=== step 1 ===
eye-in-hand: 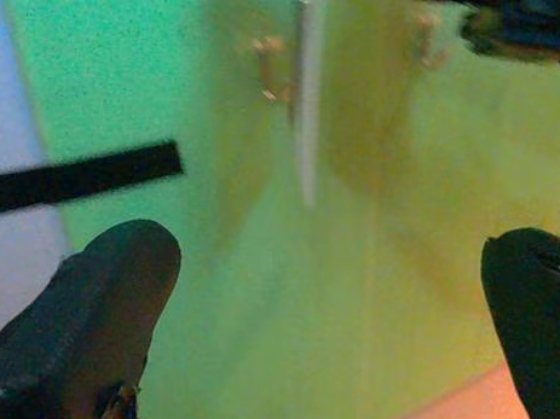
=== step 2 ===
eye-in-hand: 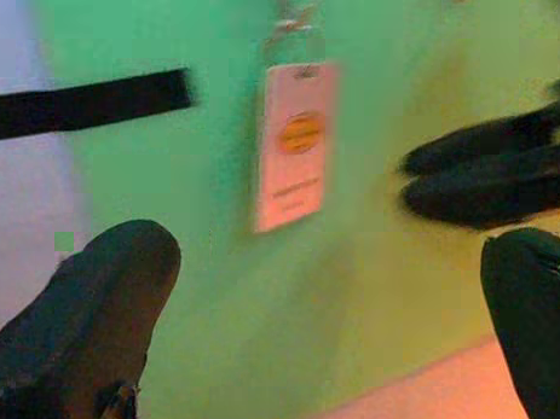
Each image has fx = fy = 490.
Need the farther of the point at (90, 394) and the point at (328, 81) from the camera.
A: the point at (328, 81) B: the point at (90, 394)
A
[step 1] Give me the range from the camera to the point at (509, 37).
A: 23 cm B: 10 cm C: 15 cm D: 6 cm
C
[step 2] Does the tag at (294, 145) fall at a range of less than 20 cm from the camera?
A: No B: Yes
A
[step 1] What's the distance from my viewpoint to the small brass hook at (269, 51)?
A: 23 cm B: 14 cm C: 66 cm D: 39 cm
A
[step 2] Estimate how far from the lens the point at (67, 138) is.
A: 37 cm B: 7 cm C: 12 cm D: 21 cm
D
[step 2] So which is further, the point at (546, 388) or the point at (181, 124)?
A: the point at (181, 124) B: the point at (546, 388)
A
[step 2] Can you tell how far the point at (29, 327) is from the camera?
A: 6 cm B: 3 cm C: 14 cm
A
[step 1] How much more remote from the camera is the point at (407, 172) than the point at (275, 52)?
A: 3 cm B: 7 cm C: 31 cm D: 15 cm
B
